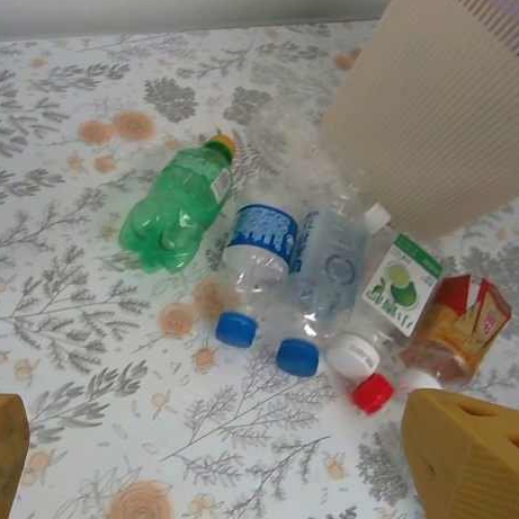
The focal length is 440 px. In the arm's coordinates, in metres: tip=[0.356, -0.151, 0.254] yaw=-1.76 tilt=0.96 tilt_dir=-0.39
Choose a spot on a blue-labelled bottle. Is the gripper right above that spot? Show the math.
Blue-labelled bottle: at (261, 235)
Spot straight below the gripper: (118, 463)
Gap right in the image ≈ 0.097 m
Gap up in the image ≈ 0.165 m
Image right, in the arm's axes = (cos(yaw), sin(yaw)) = (cos(-1.76), sin(-1.76)) = (-0.188, -0.982)
Image up, in the arm's axes = (-sin(yaw), cos(yaw)) = (0.982, -0.188)
Move = gap right × image right + gap up × image up = 0.097 × (-0.188, -0.982) + 0.165 × (0.982, -0.188) = (0.144, -0.126) m
Goal = tip + move = (0.356, -0.151) + (0.144, -0.126) = (0.500, -0.277) m
Distance to move = √(0.144² + (-0.126)²) = 0.191 m
Lined up (within 0.02 m)? 0.191 ≥ 0.02, so no
